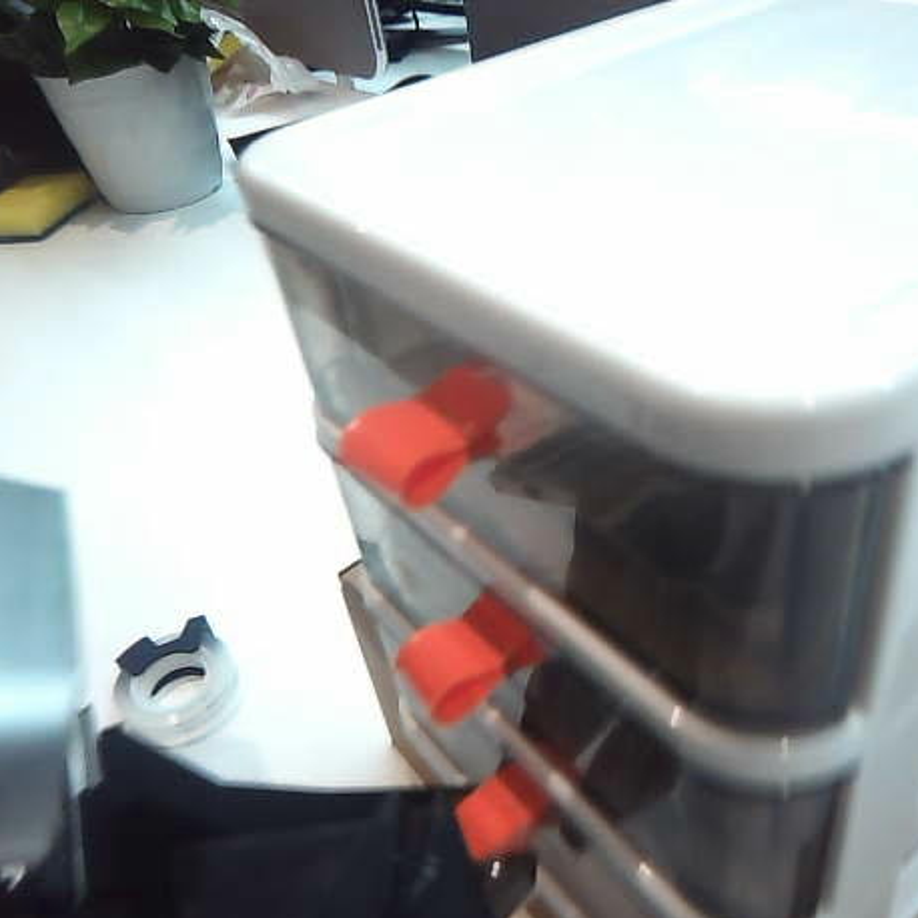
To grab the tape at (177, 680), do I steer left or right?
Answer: left
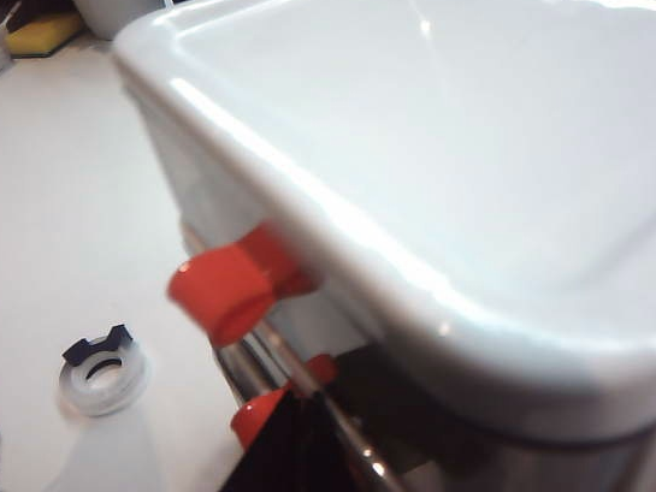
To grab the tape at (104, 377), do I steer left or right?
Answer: left
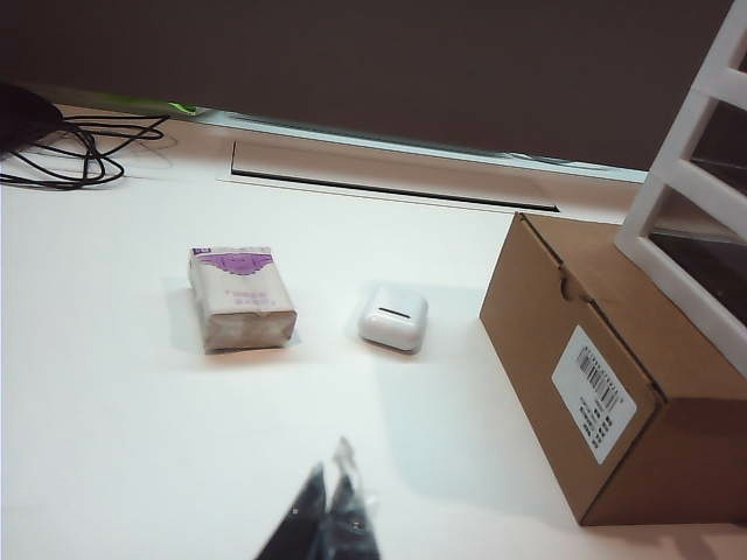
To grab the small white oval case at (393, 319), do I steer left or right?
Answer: right
